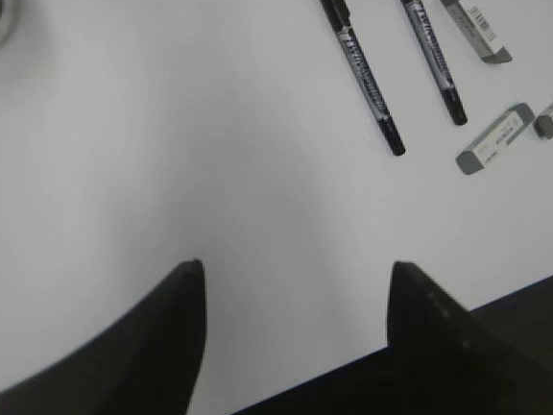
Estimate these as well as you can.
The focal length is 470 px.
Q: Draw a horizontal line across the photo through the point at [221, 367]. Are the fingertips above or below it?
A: In the photo, the fingertips are above the point at [221, 367].
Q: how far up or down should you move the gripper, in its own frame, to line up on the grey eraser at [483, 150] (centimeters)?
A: Move 3.0 cm down.
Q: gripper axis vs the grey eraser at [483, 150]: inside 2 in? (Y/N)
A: N
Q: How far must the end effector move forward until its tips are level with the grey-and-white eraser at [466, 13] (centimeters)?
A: Close to 23.7 cm.
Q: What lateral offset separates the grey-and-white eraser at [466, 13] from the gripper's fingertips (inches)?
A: It comes to 4.6 in right.
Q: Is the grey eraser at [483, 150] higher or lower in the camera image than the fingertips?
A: The grey eraser at [483, 150] is higher in the camera image.
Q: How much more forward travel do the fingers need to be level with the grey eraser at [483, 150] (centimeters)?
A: Looks like 21.4 cm.
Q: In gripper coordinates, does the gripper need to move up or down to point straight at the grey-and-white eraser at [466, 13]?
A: Shift up.
